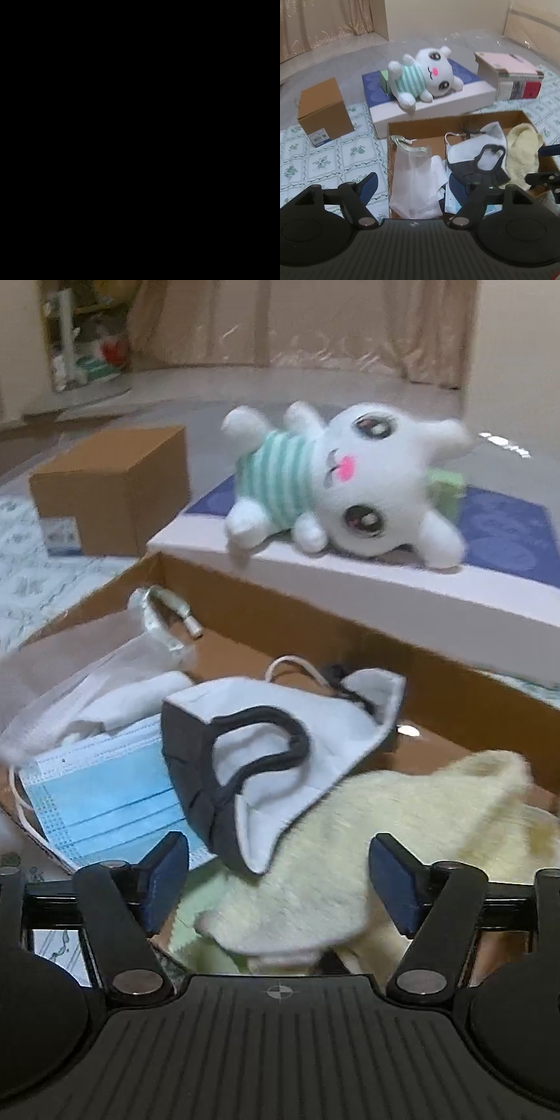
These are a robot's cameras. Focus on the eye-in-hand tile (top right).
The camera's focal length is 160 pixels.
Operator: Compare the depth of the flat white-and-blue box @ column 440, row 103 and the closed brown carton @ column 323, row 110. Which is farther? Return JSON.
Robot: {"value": "flat white-and-blue box"}
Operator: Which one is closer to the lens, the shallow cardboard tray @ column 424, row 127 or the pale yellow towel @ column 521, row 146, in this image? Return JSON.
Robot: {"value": "pale yellow towel"}
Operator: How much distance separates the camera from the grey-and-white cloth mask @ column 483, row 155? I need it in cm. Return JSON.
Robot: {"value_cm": 26.7}
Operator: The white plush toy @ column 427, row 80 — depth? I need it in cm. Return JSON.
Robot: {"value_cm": 33.6}
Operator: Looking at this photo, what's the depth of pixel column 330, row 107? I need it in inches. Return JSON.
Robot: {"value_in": 12.4}
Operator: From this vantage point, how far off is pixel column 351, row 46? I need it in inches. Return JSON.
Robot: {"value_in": 39.4}
